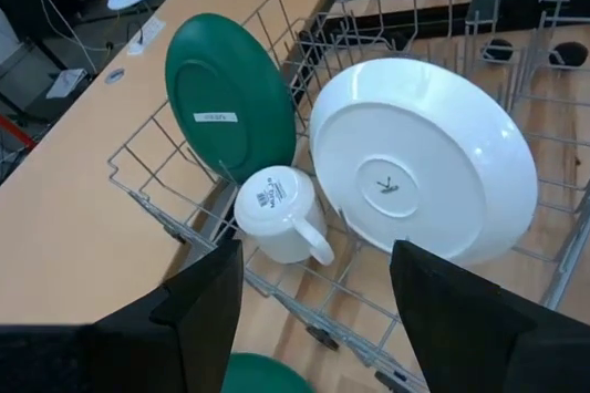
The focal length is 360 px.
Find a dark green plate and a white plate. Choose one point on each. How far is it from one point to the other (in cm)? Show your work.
Dark green plate: pixel (226, 89), depth ~ 43.9 cm
White plate: pixel (425, 166), depth ~ 30.4 cm
Gap across the image ~ 21.6 cm
Depth gap = 43.9 - 30.4 = 13.5 cm
Distance = sqrt(gap across the image**2 + depth gap**2) = sqrt(21.6**2 + 13.5**2) = 25.5 cm
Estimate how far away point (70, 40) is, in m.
3.318
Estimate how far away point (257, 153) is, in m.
0.465
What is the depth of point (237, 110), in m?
0.444
